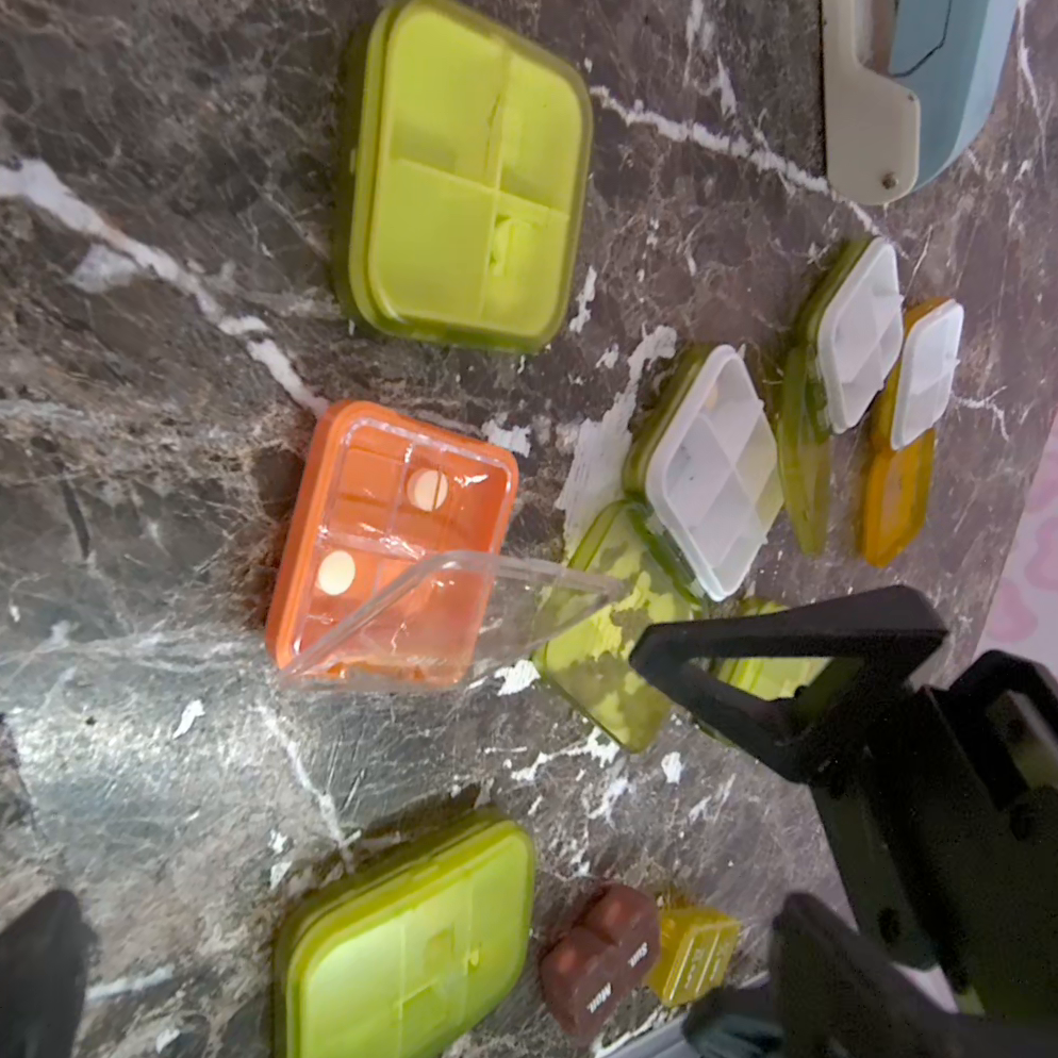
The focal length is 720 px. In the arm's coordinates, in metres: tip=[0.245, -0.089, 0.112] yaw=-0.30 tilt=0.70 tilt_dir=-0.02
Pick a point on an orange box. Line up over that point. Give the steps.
Orange box: pixel (389, 540)
Going straight down, the gripper lands at: (158, 647)
Gap right in the picture ≈ 0.057 m
Gap up in the picture ≈ 0.019 m
Picture right, in the arm's axes = (cos(yaw), sin(yaw)) = (cos(-0.30), sin(-0.30)) = (0.955, -0.296)
Picture up, in the arm's axes = (-sin(yaw), cos(yaw)) = (0.296, 0.955)
Move = gap right * picture right + gap up * picture up = 0.057 * (0.955, -0.296) + 0.019 * (0.296, 0.955) = (0.060, 0.001) m
Goal = tip + move = (0.245, -0.089) + (0.060, 0.001) = (0.305, -0.088) m
Distance to move = sqrt(0.060^2 + 0.001^2) = 0.060 m
Lined up already (within 0.02 m)? 0.060 >= 0.02, so no
